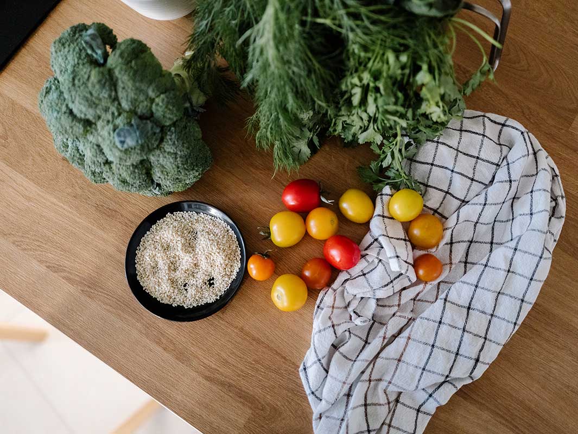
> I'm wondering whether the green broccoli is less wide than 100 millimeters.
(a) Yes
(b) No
b
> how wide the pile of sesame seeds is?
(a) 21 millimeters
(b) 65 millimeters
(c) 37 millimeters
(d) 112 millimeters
d
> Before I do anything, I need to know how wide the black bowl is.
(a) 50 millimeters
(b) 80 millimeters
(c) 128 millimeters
c
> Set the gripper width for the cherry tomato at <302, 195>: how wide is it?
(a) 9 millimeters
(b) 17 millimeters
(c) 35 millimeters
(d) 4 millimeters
c
